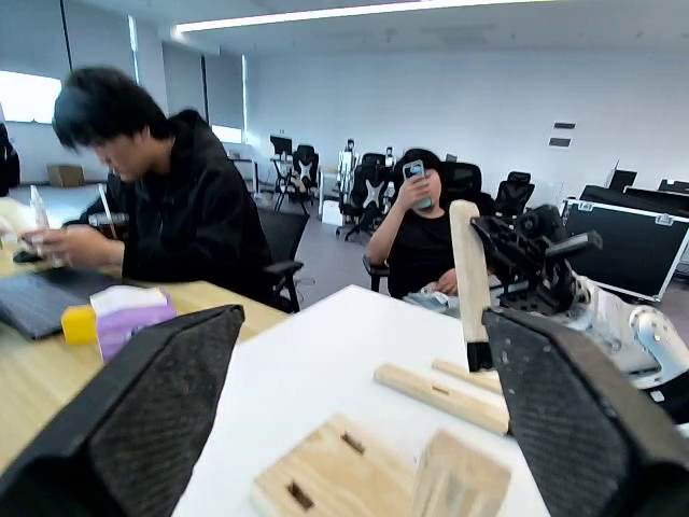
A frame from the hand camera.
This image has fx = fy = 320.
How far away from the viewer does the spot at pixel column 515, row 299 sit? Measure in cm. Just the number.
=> 29.3
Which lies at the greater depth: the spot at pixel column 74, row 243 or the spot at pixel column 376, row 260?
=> spot at pixel column 376, row 260
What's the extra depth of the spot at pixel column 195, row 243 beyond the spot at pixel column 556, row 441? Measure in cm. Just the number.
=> 74.8
